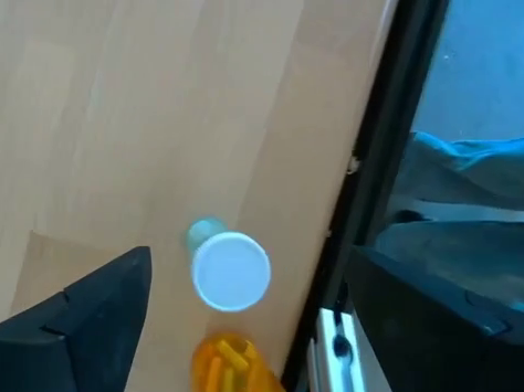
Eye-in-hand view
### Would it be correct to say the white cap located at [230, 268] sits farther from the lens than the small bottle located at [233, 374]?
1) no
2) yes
1)

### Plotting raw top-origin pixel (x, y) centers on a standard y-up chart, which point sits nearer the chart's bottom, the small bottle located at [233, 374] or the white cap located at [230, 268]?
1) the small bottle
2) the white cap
2)

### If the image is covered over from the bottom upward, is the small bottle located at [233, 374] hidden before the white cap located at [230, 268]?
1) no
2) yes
2)

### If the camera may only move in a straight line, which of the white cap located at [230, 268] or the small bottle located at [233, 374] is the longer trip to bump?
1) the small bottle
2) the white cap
1)

